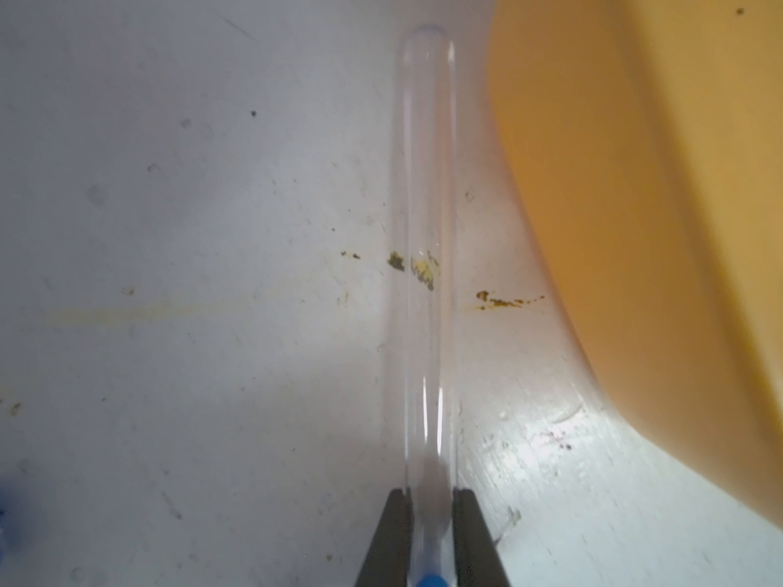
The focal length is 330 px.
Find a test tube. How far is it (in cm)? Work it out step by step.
Pixel: (428, 56)
Edges: (407, 306), (455, 305)
Span in the image = √((455 − 407)² + (306 − 305)²) = 48 px
True span ≈ 1.4 cm
Depth = focal length × true span / span in the image = 330 × 1.4 / 48 = 9.6 cm
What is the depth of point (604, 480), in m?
0.102
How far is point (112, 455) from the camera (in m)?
0.091
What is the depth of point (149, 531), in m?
0.092
